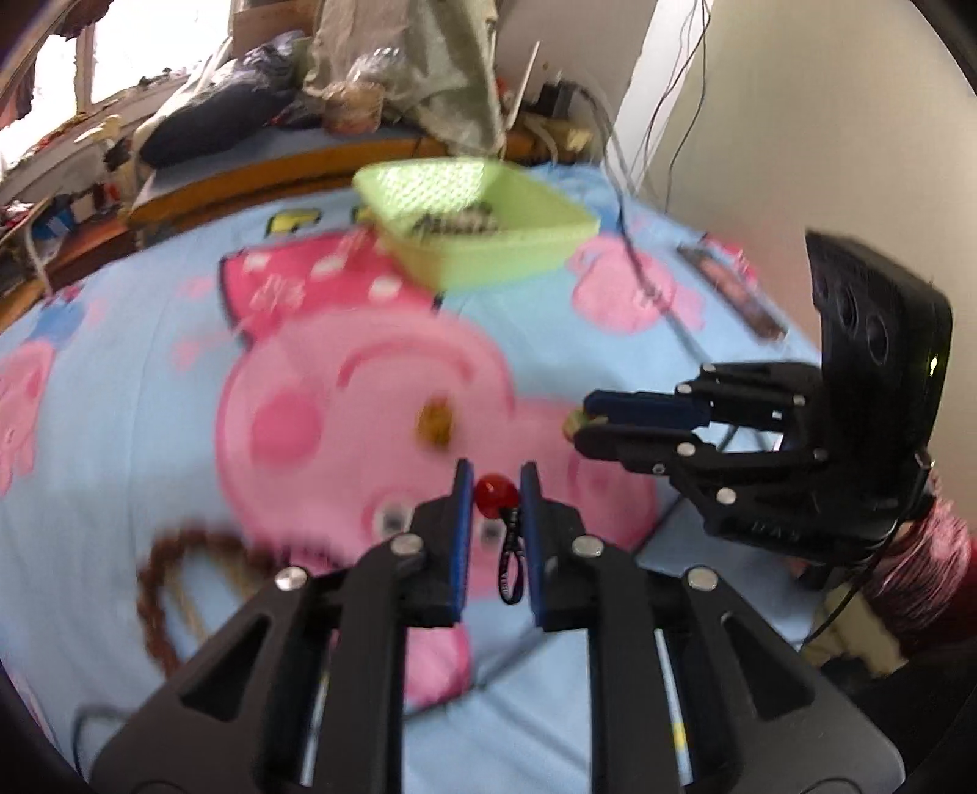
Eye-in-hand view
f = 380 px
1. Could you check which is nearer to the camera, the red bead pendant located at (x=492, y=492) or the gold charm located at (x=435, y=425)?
The red bead pendant
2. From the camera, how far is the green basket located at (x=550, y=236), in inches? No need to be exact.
10 inches
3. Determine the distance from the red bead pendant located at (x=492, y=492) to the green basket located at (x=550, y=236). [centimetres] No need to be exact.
19 centimetres
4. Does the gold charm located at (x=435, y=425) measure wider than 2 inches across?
No
